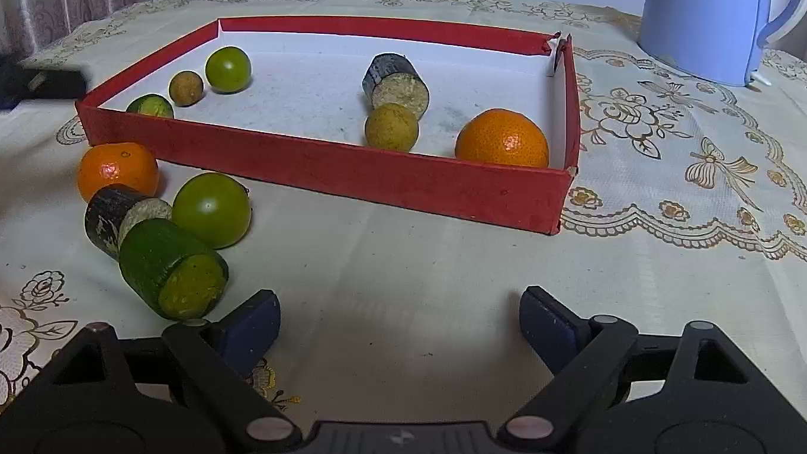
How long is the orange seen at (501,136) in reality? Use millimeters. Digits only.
40
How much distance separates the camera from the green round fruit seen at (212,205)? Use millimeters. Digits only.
174
